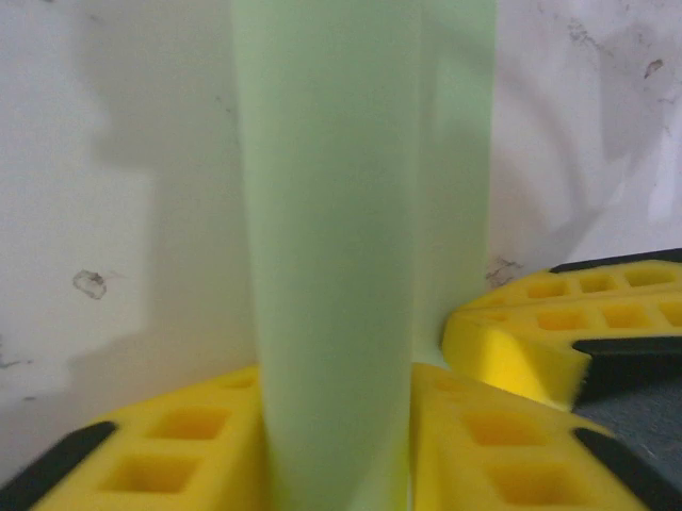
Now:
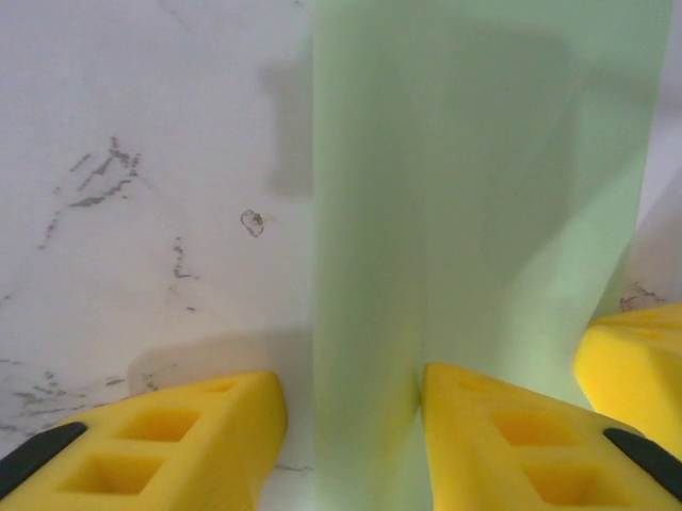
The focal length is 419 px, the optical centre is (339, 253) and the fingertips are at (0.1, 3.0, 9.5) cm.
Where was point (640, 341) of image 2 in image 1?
[494, 324]
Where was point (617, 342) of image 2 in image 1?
[475, 327]
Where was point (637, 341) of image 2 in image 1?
[491, 324]
